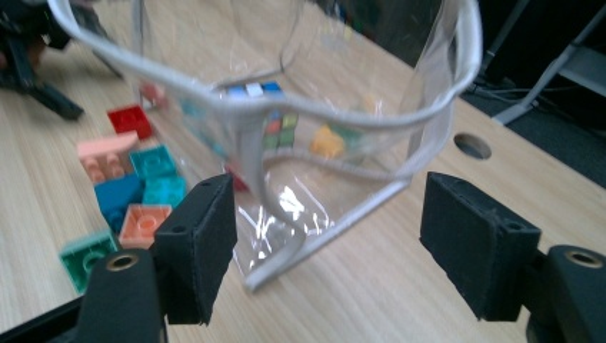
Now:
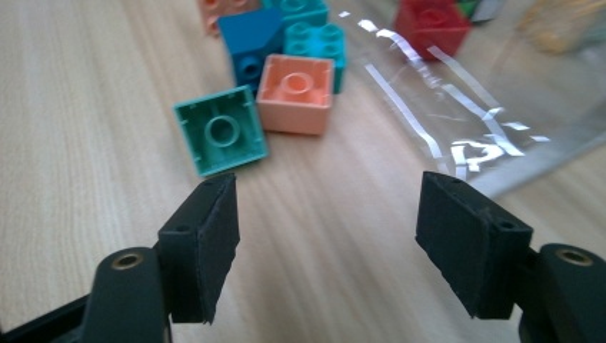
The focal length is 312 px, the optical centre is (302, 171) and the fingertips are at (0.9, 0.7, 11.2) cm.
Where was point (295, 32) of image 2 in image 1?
[151, 184]
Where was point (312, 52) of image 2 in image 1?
[161, 199]
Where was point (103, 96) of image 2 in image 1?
[6, 241]
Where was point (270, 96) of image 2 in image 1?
[129, 235]
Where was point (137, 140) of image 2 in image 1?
[33, 272]
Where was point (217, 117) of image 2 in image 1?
[92, 254]
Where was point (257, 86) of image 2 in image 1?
[120, 229]
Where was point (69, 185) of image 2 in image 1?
out of view
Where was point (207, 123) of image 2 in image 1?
[84, 259]
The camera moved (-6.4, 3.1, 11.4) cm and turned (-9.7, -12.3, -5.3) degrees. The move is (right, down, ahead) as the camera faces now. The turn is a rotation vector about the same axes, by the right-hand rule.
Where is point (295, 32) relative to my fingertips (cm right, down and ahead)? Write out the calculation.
Same point in image 1: (151, 184)
Lens distortion: small
With the camera's turn undone = (151, 184) rotated by (9.7, 12.3, 5.3) degrees = (228, 122)
Shift in y = 122 - 32 = 90 px
Pixels from centre = 122 - 171 = -49 px
Depth = (focal length · move down - pixels from centre · move ahead) / shift = (312 · 3.1 - (-49) · 11.4) / 90 = (967.2 - (-558.6)) / 90 = 1525.8 / 90 = 17.0 cm
Right of the camera = (x - centre x) · depth / focal length = (295 - 302) · 17.0 / 312 = -0.4 cm
Down from the camera = (y - centre y) · depth / focal length = (32 - 171) · 17.0 / 312 = -7.6 cm
Offset = (right, down, depth) - fingertips = (-0.4, -7.6, 17.0) - (0.9, 0.7, 11.2) = (-1.3, -8.3, 5.8) cm
If I closed now, would that point be between the fingertips? no
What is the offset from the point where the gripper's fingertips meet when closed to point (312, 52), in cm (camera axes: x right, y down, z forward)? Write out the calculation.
Same point in image 1: (161, 199)
Lens distortion: small
With the camera's turn undone = (161, 199) rotated by (9.7, 12.3, 5.3) degrees = (236, 137)
Shift in y = 137 - 52 = 85 px
Pixels from centre = 137 - 171 = -34 px
Depth = (focal length · move down - pixels from centre · move ahead) / shift = (312 · 3.1 - (-34) · 11.4) / 85 = (967.2 - (-387.6)) / 85 = 1354.8 / 85 = 15.9 cm
Right of the camera = (x - centre x) · depth / focal length = (312 - 302) · 15.9 / 312 = 0.5 cm
Down from the camera = (y - centre y) · depth / focal length = (52 - 171) · 15.9 / 312 = -6.1 cm
Offset = (right, down, depth) - fingertips = (0.5, -6.1, 15.9) - (0.9, 0.7, 11.2) = (-0.4, -6.8, 4.7) cm
If I closed now, would that point be between the fingertips? no
